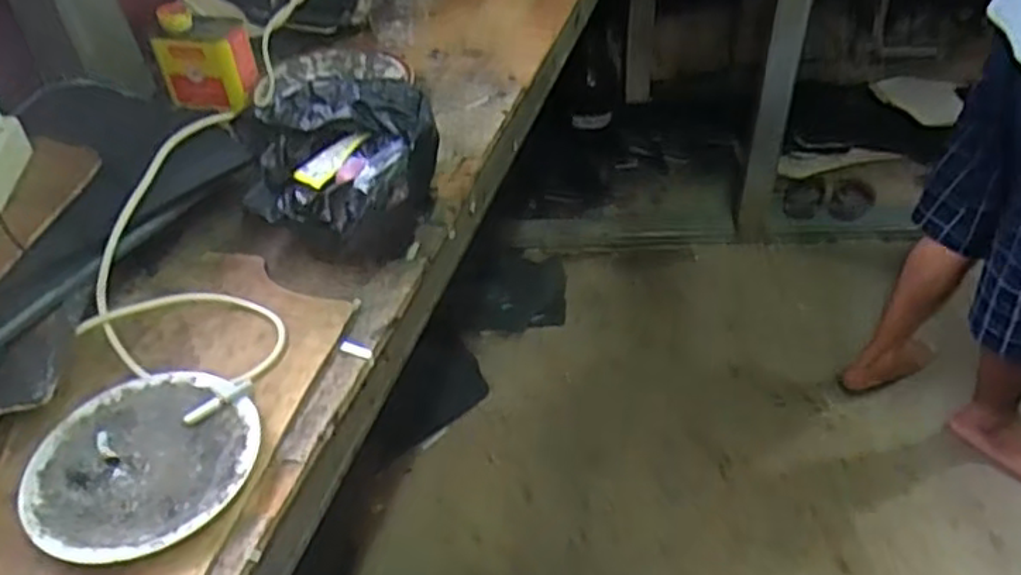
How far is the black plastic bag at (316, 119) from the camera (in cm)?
84.3
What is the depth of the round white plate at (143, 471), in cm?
63.8
